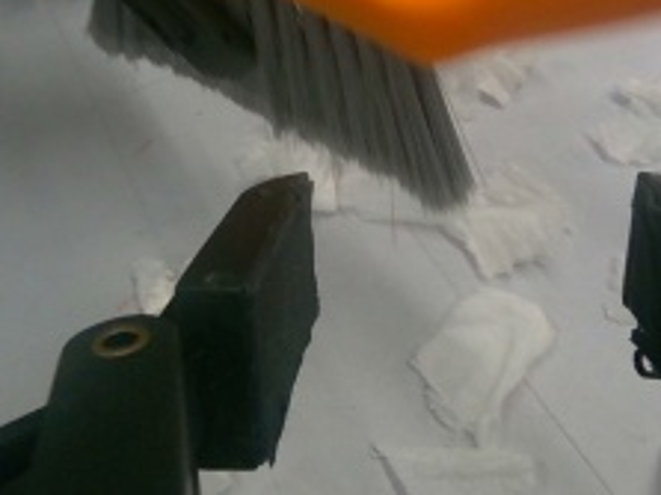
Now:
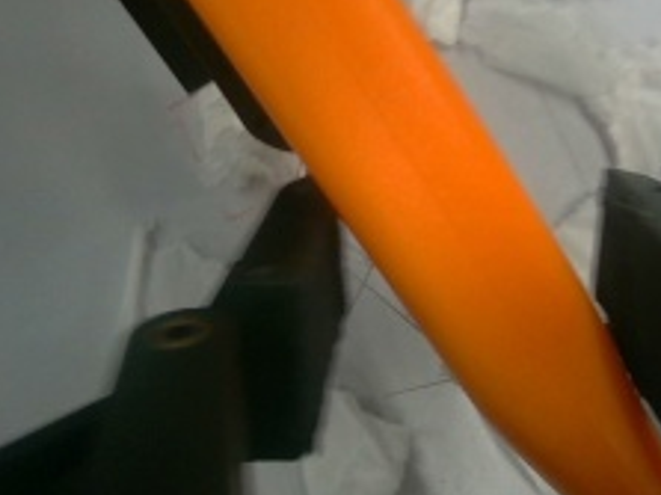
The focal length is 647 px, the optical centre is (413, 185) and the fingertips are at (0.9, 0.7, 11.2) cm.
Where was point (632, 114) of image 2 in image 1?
[483, 229]
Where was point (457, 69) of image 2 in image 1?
[344, 229]
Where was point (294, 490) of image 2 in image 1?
out of view
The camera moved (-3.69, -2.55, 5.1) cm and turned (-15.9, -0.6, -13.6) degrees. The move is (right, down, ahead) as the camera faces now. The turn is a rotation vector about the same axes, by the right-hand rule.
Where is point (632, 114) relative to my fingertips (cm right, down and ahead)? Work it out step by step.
Same point in image 1: (483, 229)
Lens distortion: small
With the camera's turn undone = (483, 229) rotated by (15.9, 0.6, 13.6) degrees = (500, 66)
Parallax in x = 500 − 632 = -132 px
Pixels from centre = 500 − 413 = 87 px
Depth = (focal length × move right − pixels from centre × move ahead) ÷ parallax = (647 × (-3.69) − 87 × 5.1) ÷ (-132) = (-2387.43 − 443.7) ÷ (-132) = -2831.13 ÷ (-132) = 21.4 cm
Right of the camera = (x − centre x) × depth ÷ focal length = (632 − 413) × 21.4 ÷ 647 = 7.2 cm
Down from the camera = (y − centre y) × depth ÷ focal length = (114 − 185) × 21.4 ÷ 647 = -2.3 cm
From the fingertips = (right, down, depth) − fingertips = (7.2, -2.3, 21.4) − (0.9, 0.7, 11.2) = (6.3, -3.0, 10.2) cm
Would closing now pinch that exact spot? no
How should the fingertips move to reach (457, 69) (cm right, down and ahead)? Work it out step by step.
Same point in image 1: (344, 229)
Lens distortion: small
With the camera's turn undone = (344, 229) rotated by (15.9, 0.6, 13.6) degrees = (362, 32)
Parallax in x = 362 − 457 = -95 px
Pixels from centre = 362 − 413 = -51 px
Depth = (focal length × move right − pixels from centre × move ahead) ÷ parallax = (647 × (-3.69) − (-51) × 5.1) ÷ (-95) = (-2387.43 − (-260.1)) ÷ (-95) = -2127.33 ÷ (-95) = 22.4 cm
Right of the camera = (x − centre x) × depth ÷ focal length = (457 − 413) × 22.4 ÷ 647 = 1.5 cm
Down from the camera = (y − centre y) × depth ÷ focal length = (69 − 185) × 22.4 ÷ 647 = -4.0 cm
From the fingertips = (right, down, depth) − fingertips = (1.5, -4.0, 22.4) − (0.9, 0.7, 11.2) = (0.6, -4.7, 11.2) cm
Would closing now pinch that exact spot? no
